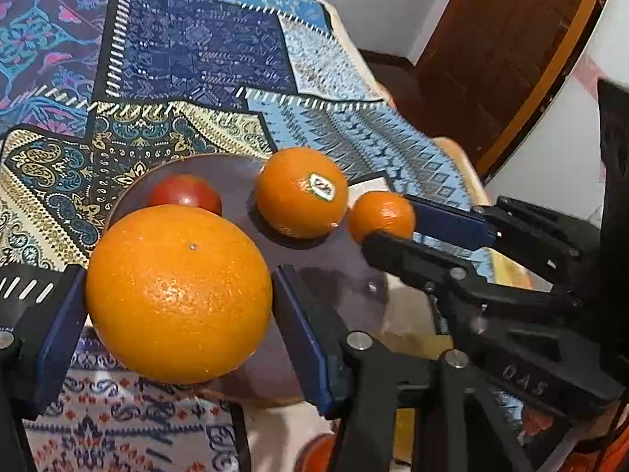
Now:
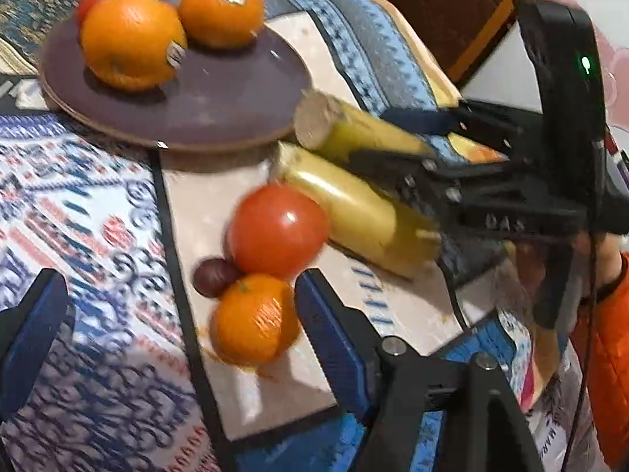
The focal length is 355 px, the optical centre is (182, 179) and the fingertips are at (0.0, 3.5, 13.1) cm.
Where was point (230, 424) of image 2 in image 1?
out of view
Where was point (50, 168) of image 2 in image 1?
[128, 411]
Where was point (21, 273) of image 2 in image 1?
out of view
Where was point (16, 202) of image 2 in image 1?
[98, 452]
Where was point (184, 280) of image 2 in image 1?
out of view
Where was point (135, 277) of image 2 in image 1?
out of view
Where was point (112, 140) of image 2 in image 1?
[192, 384]
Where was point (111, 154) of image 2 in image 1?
[191, 396]
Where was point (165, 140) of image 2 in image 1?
[251, 398]
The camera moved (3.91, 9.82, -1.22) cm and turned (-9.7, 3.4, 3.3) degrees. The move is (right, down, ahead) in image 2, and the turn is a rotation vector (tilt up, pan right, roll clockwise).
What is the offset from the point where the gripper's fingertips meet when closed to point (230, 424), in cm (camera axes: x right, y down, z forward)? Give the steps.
Same point in image 1: out of view, so can't triangulate
Depth ≈ 11.6 cm
Right of the camera ≈ 1.9 cm
Down from the camera ≈ 9.8 cm
From the fingertips = (right, down, depth) − fingertips = (1.9, 9.8, 11.6) − (0.0, 3.5, 13.1) = (1.9, 6.3, -1.5) cm
Would closing now pinch that exact spot? no
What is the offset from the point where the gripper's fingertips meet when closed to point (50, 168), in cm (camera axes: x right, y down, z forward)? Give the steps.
Same point in image 1: (128, 411)
Lens distortion: too large to triangulate
Depth ≈ 17.9 cm
Right of the camera ≈ -7.0 cm
Down from the camera ≈ -0.6 cm
From the fingertips = (right, down, depth) − fingertips = (-7.0, -0.6, 17.9) − (0.0, 3.5, 13.1) = (-7.0, -4.1, 4.8) cm
Would closing now pinch that exact spot? no
